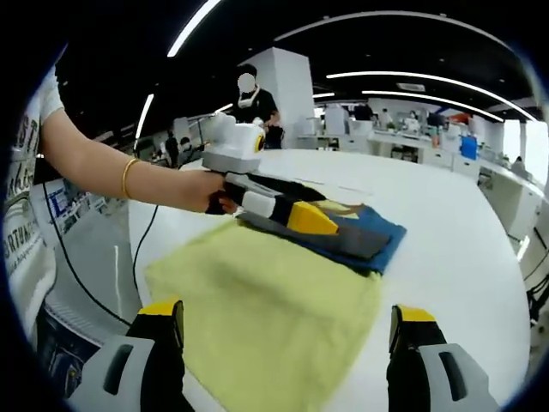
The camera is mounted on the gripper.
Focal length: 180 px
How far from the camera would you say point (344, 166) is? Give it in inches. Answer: The depth of point (344, 166) is 28.7 inches.
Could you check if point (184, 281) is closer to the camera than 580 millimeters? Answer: yes
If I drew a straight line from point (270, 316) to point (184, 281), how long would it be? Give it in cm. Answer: Taking depth into account, point (270, 316) and point (184, 281) are 16.2 centimeters apart.
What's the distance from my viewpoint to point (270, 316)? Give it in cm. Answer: In this image, the depth of point (270, 316) is roughly 19.7 centimeters.
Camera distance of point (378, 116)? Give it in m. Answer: The camera is separated from point (378, 116) by 4.404 meters.
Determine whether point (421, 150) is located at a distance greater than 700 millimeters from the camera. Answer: yes
